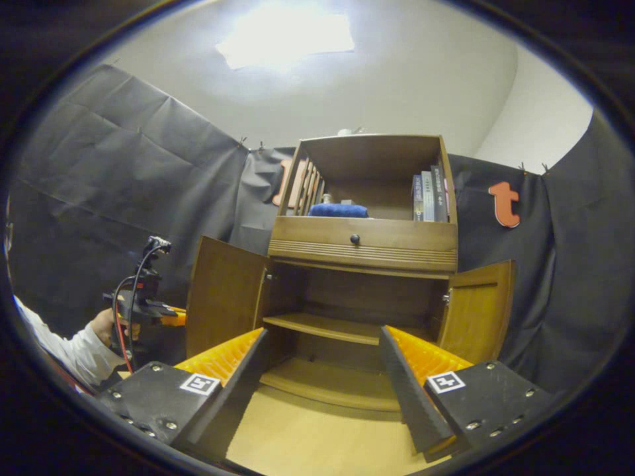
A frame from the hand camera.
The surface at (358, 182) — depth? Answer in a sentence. The range from the camera to the surface at (358, 182) is 1033 millimeters.
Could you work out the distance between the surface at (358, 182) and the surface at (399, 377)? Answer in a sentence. The real-world distance between the surface at (358, 182) and the surface at (399, 377) is approximately 1046 millimeters.
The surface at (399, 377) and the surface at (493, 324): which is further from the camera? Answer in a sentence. Of the surface at (399, 377) and the surface at (493, 324), the camera is farther from the surface at (493, 324).
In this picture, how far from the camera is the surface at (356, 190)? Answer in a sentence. In this image, the depth of the surface at (356, 190) is roughly 1021 millimeters.
